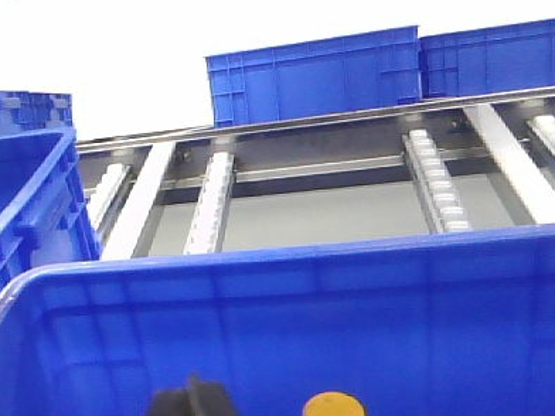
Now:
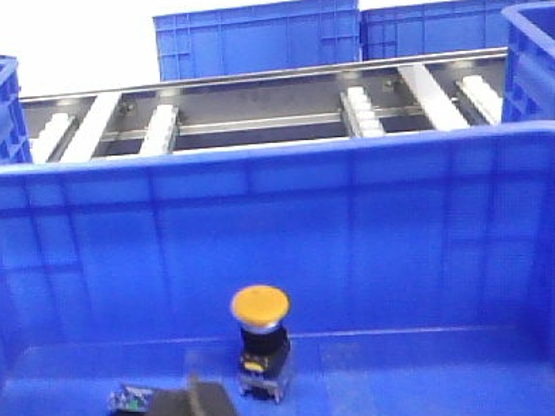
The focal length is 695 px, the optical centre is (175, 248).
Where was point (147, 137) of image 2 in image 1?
[204, 188]
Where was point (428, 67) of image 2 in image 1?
[495, 107]
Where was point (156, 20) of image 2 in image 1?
[209, 60]
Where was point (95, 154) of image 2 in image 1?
[153, 209]
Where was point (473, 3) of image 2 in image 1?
[539, 26]
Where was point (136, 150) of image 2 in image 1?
[194, 200]
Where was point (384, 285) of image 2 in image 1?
[466, 383]
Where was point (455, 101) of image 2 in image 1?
[525, 141]
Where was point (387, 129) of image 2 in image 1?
[454, 175]
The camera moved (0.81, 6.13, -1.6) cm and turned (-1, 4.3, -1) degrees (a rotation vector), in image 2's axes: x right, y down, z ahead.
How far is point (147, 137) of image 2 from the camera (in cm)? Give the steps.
Same point in image 1: (204, 188)
Lens distortion: small
Corrected for the turn = (204, 188) rotated by (1, -4.3, 1) degrees = (153, 176)
Disparity in y = 176 - 137 = 39 px
Pixels from centre = 176 - 248 = -72 px
Depth = (focal length × move down - pixels from centre × move ahead) / disparity = (695 × 6.13 - (-72) × (-1.6)) / 39 = (4260.35 - 115.2) / 39 = 4145.15 / 39 = 106.3 cm
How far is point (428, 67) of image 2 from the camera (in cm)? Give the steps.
Same point in image 1: (495, 107)
Lens distortion: small
Corrected for the turn = (495, 107) rotated by (1, -4.3, 1) degrees = (437, 104)
Disparity in y = 104 - 67 = 37 px
Pixels from centre = 104 - 248 = -144 px
Depth = (focal length × move down - pixels from centre × move ahead) / disparity = (695 × 6.13 - (-144) × (-1.6)) / 37 = (4260.35 - 230.4) / 37 = 4029.95 / 37 = 108.9 cm
